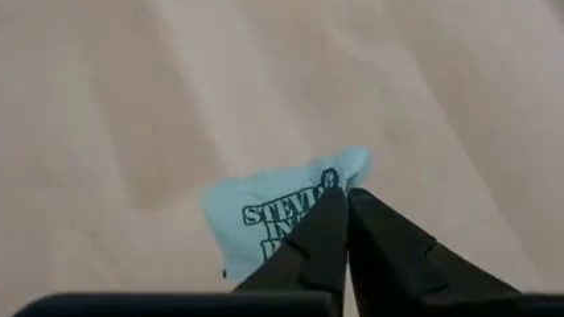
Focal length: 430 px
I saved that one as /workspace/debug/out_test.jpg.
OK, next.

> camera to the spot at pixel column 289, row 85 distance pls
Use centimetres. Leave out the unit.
25.2
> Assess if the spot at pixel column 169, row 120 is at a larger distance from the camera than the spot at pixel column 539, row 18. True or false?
false
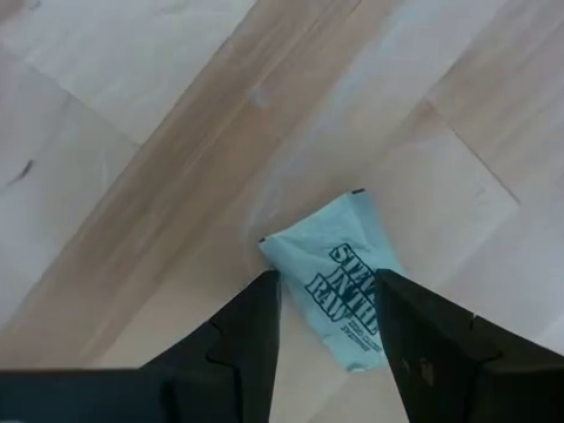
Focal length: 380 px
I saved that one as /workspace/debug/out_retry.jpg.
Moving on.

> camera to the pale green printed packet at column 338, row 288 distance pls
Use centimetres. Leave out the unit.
11.0
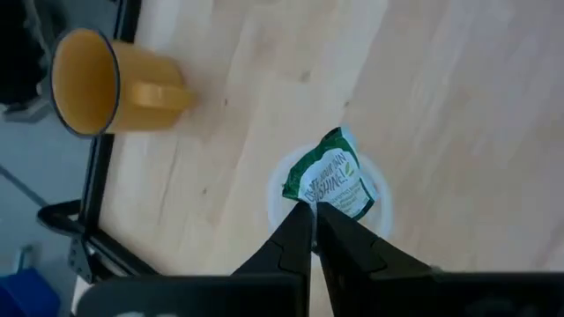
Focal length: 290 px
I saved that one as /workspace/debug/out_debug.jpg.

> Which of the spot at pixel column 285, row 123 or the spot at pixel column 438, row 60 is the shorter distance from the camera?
spot at pixel column 438, row 60
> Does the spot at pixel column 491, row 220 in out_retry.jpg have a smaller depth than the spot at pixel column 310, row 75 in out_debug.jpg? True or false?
true
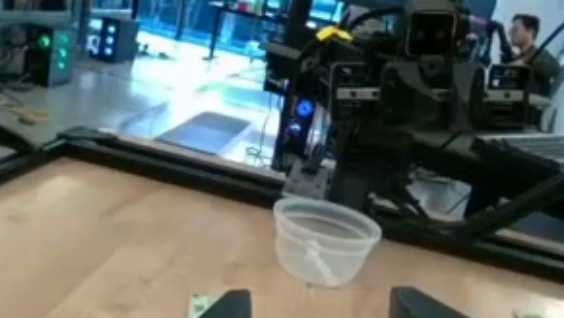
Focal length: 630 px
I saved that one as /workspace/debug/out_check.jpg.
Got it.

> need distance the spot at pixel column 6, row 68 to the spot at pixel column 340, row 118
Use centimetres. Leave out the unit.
418.6
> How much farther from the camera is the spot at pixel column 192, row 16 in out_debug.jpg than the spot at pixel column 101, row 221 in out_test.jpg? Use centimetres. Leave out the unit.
12.1
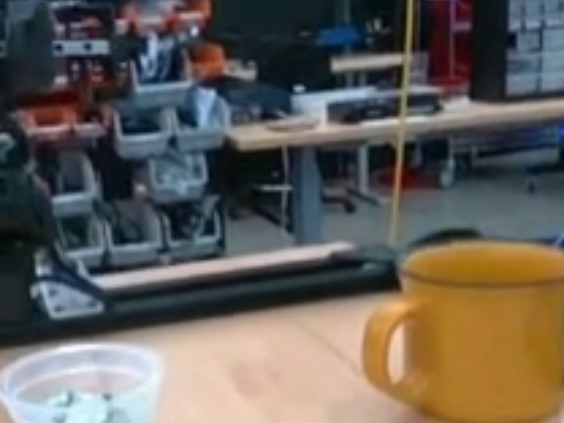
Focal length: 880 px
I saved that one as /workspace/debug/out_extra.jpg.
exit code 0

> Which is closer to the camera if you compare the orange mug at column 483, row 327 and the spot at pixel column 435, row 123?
orange mug at column 483, row 327
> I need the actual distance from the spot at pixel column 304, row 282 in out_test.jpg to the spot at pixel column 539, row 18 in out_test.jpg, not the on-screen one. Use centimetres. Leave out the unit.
33.2
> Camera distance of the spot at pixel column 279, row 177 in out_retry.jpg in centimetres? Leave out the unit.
10.1
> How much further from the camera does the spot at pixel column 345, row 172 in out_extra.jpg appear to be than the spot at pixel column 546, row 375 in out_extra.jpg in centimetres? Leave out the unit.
405.3
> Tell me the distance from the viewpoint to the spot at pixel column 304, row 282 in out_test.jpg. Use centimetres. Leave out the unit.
6.1
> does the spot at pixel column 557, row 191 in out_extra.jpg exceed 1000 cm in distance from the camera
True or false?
false
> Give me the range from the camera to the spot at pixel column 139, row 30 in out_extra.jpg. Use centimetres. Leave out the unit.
226.5
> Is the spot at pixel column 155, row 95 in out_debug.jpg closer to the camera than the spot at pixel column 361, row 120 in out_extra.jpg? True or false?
true
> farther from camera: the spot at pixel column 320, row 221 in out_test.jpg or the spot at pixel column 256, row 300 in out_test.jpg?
spot at pixel column 320, row 221 in out_test.jpg
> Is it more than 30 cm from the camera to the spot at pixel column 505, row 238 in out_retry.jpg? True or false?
false
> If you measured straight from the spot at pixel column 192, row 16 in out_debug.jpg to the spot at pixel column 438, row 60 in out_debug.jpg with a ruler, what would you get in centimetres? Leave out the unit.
27.1
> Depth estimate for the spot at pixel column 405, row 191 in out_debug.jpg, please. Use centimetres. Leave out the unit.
25.8
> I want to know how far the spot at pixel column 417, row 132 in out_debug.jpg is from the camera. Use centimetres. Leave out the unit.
24.9
